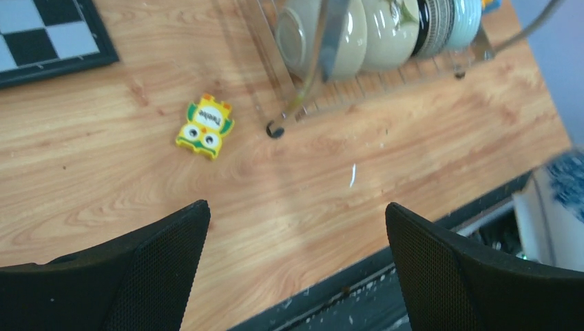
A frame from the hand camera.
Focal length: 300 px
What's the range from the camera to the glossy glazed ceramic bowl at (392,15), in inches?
about 12 inches
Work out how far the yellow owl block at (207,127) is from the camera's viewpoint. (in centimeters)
about 34 centimeters
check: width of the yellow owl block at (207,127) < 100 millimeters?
yep
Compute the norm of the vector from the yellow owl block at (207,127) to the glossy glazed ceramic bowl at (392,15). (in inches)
about 9 inches
